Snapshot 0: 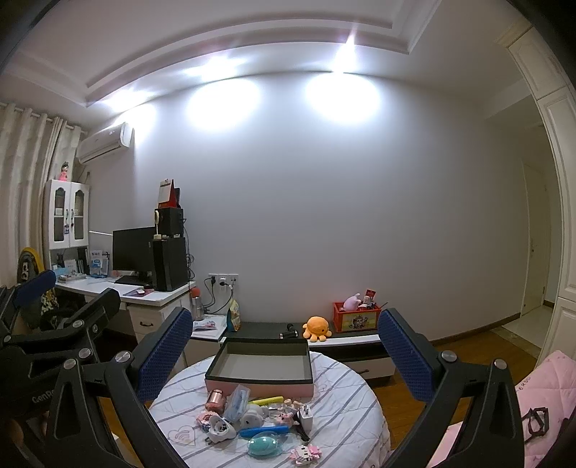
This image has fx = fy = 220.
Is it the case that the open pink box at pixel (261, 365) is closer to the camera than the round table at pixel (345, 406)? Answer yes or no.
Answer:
no
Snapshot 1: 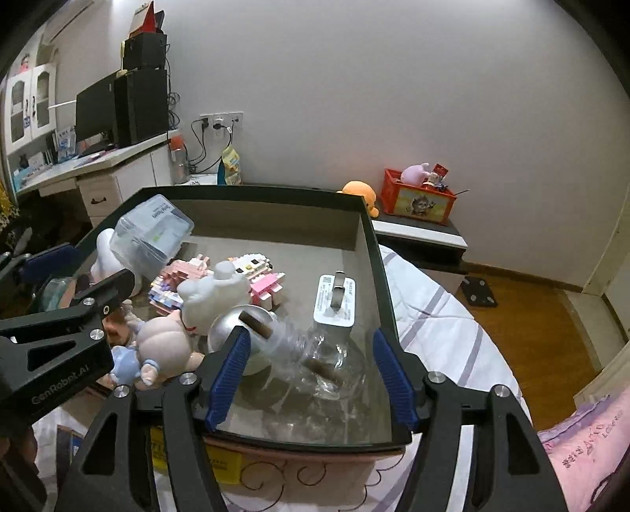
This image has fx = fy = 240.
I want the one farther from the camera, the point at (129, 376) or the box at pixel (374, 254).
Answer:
the box at pixel (374, 254)
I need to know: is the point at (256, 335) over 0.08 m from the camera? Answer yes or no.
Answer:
yes
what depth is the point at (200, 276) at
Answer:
approx. 0.17 m
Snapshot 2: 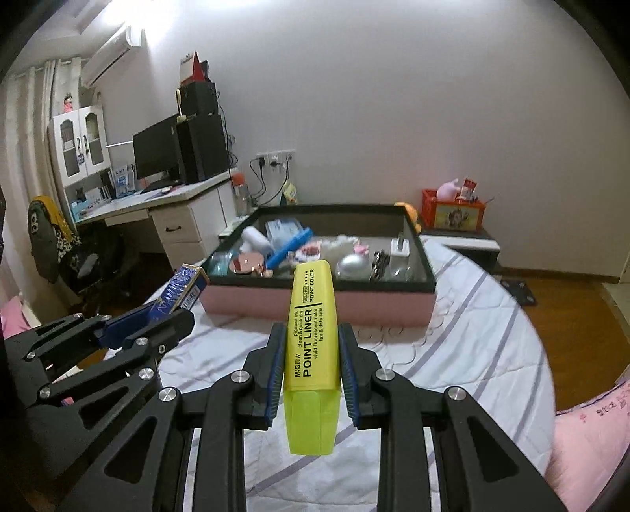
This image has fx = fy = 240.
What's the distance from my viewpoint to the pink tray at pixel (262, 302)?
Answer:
approx. 0.26 m
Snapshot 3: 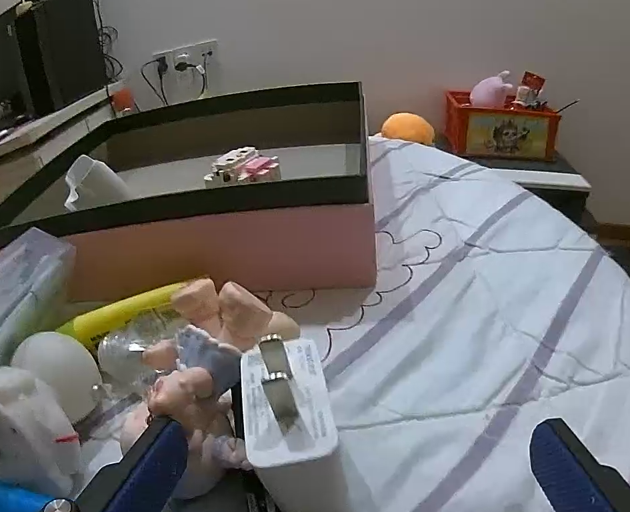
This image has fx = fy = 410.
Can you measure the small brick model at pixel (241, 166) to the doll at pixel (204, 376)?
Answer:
approx. 0.20 m
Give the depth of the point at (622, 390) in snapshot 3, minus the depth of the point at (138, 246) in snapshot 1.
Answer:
-0.04 m
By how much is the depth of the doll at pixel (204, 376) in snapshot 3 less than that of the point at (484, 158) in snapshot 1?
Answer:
0.84 m
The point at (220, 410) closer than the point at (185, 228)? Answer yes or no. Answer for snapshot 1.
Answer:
yes
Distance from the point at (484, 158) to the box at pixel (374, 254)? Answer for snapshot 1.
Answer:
approx. 1.32 m
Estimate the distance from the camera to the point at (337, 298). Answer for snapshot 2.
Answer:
approx. 0.24 m
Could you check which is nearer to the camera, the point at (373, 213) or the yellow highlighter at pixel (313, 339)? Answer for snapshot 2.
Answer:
the yellow highlighter at pixel (313, 339)
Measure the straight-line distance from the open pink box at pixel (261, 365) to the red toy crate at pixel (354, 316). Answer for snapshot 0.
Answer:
approx. 0.99 m
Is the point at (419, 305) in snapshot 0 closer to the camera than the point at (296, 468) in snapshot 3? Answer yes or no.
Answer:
no
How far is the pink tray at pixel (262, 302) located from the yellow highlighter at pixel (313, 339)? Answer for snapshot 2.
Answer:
approx. 0.17 m
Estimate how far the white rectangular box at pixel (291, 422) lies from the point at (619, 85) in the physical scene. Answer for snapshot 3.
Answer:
approx. 1.58 m
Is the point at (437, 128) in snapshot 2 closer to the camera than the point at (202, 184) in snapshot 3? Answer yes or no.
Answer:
no
